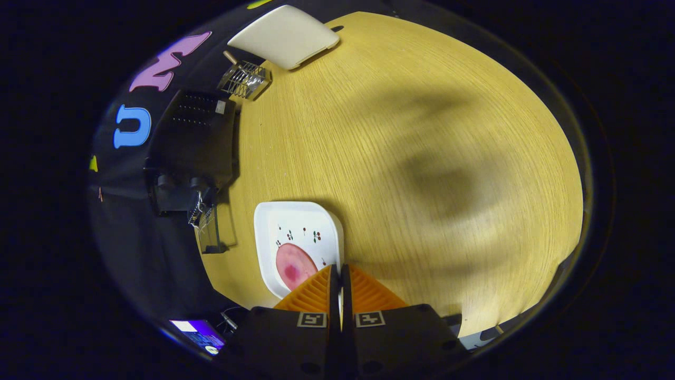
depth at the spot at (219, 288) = 20 inches
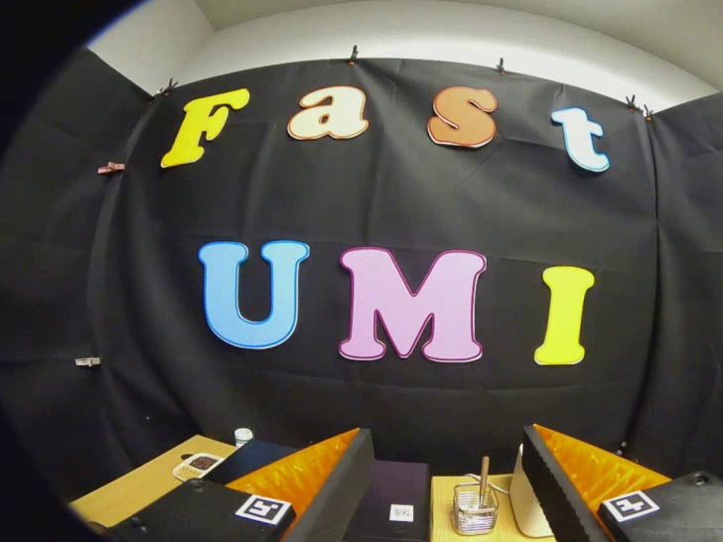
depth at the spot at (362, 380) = 32 inches
